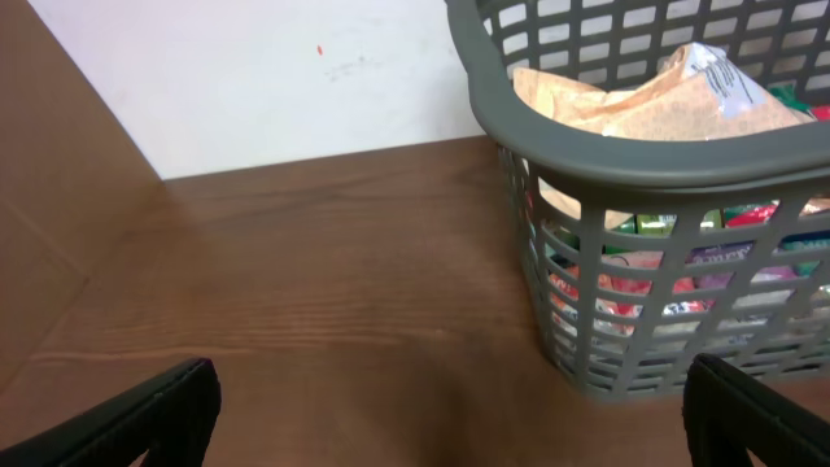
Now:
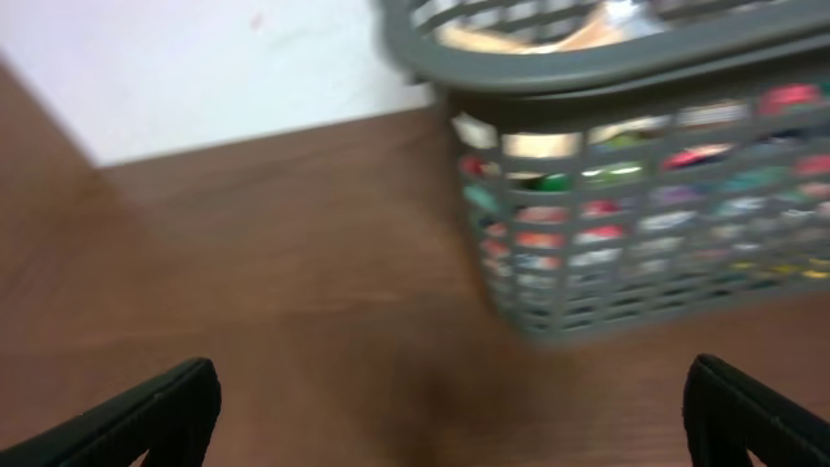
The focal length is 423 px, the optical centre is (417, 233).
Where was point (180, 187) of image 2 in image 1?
[238, 205]
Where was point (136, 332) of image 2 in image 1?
[191, 349]
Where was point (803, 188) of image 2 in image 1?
out of view
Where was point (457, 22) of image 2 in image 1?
[527, 61]
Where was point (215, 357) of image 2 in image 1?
[265, 382]
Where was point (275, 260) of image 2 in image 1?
[326, 286]
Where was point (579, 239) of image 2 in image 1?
[660, 311]
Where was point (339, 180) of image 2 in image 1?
[391, 208]
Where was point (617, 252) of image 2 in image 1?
[700, 325]
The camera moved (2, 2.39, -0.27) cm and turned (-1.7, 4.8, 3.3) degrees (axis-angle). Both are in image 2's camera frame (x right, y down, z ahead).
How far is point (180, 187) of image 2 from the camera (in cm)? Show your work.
In image 1: (238, 205)
Lens distortion: small
With the camera's turn undone = (238, 205) rotated by (1.7, -4.8, -3.3) degrees = (192, 203)
Disparity in y = 203 - 187 = 16 px
Pixels from centre = 203 - 233 = -30 px
Depth = (focal length × move down - pixels from centre × move ahead) / disparity = (423 × 2.39 - (-30) × (-0.27)) / 16 = (1010.97 - 8.1) / 16 = 1002.87 / 16 = 62.7 cm
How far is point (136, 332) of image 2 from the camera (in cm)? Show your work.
In image 1: (191, 349)
Lens distortion: small
With the camera's turn undone = (191, 349) rotated by (1.7, -4.8, -3.3) degrees = (153, 355)
Disparity in y = 355 - 332 = 23 px
Pixels from centre = 355 - 233 = 122 px
Depth = (focal length × move down - pixels from centre × move ahead) / disparity = (423 × 2.39 - 122 × (-0.27)) / 23 = (1010.97 - (-32.94)) / 23 = 1043.91 / 23 = 45.4 cm
